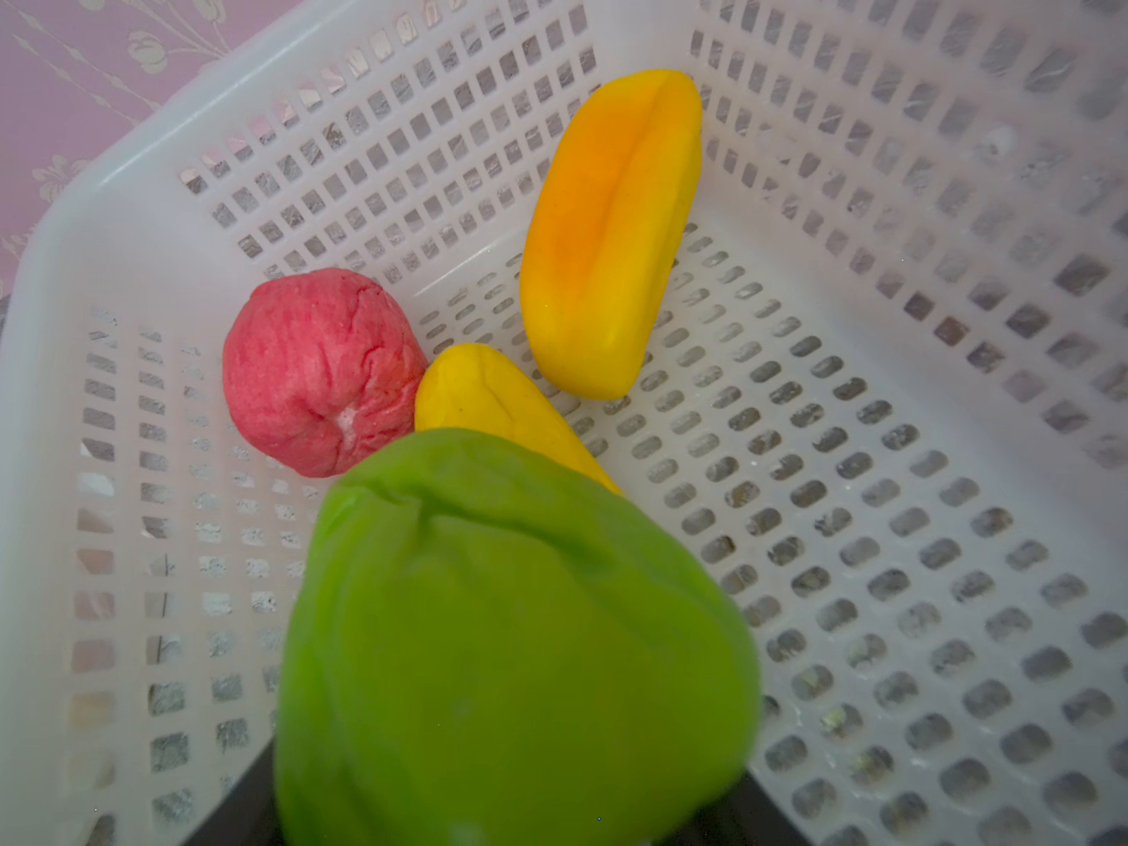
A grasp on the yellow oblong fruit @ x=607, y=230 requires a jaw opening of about 4.9 cm.
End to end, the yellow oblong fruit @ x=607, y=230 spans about 11.7 cm.
